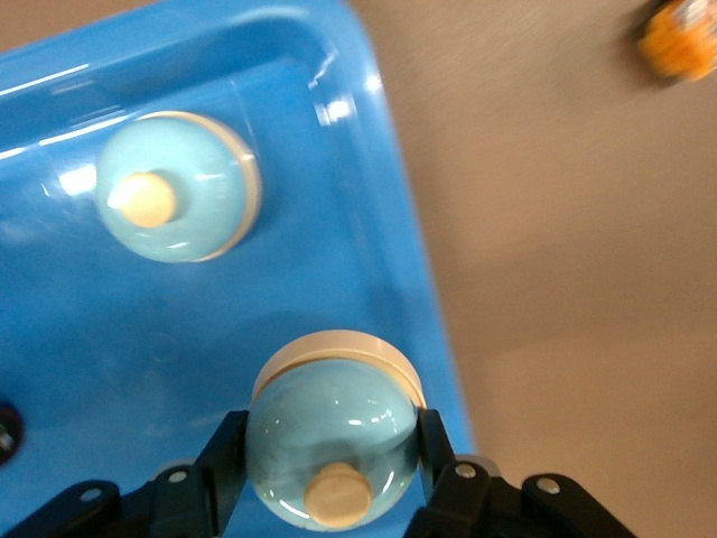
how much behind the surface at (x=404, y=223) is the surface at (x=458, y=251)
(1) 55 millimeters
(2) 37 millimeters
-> 2
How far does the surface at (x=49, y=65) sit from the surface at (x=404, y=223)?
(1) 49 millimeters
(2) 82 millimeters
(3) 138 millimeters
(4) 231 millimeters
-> 3
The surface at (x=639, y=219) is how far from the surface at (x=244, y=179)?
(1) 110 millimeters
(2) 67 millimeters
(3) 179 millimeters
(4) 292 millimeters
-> 3
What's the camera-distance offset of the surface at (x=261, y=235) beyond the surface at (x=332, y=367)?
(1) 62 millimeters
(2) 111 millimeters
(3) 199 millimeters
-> 1
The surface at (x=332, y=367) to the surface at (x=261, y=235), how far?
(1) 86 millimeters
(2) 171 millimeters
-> 1
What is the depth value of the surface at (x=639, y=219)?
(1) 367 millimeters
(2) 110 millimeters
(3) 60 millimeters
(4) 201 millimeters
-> 4
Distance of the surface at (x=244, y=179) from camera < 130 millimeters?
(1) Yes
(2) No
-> 2
